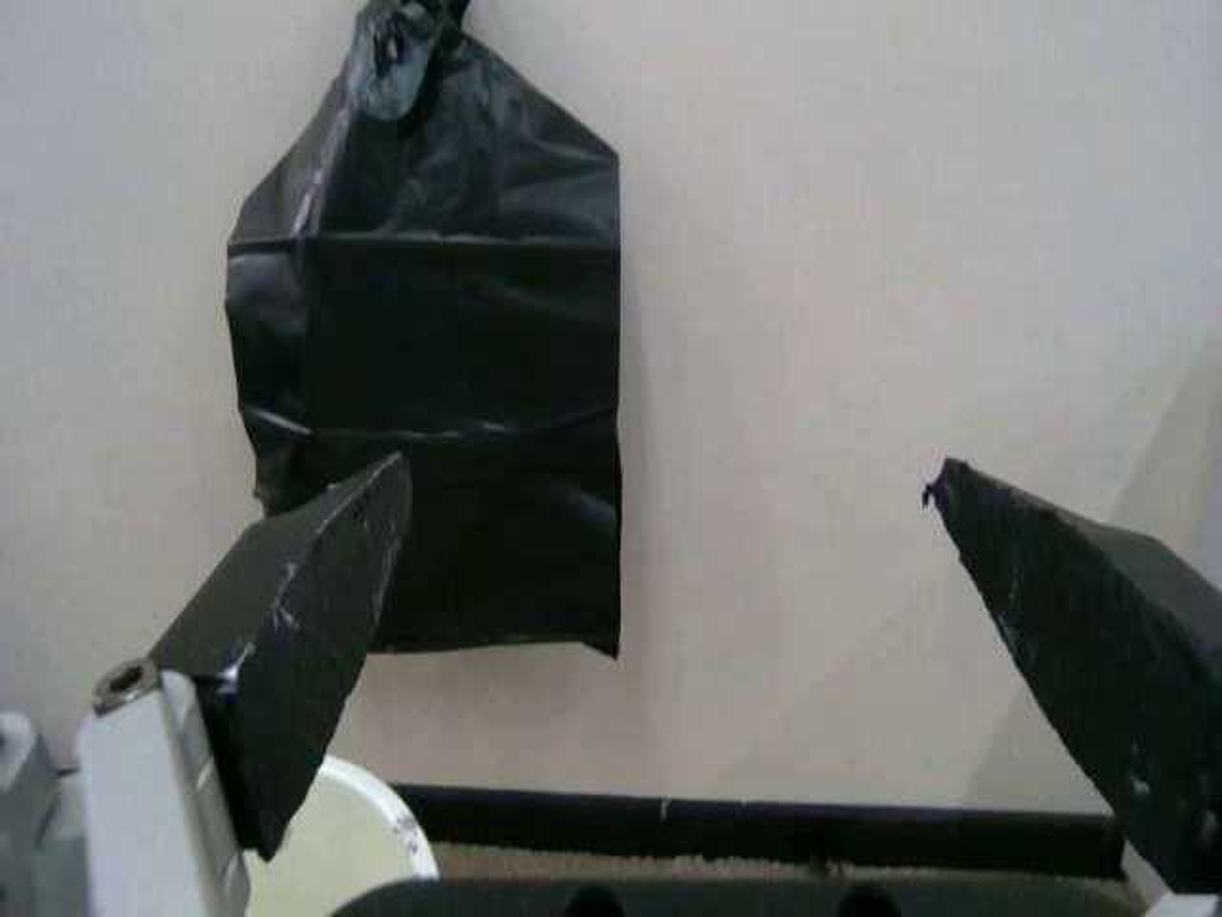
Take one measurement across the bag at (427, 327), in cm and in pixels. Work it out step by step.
Real span ≈ 28.9 cm
Edges: (232, 329), (617, 326)
Apparent span = sqrt((617 - 232)^2 + (329 - 326)^2) = 385 px
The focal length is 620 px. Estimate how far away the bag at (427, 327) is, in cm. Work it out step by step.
Depth = focal length * real span / apparent span = 620 * 28.9 / 385 = 46.5 cm
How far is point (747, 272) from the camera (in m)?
0.50
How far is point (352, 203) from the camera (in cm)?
42.4
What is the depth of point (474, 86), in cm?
42.3
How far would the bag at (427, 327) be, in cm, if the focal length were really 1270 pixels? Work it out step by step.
Depth = focal length * real span / apparent span = 1270 * 28.9 / 385 = 95.3 cm
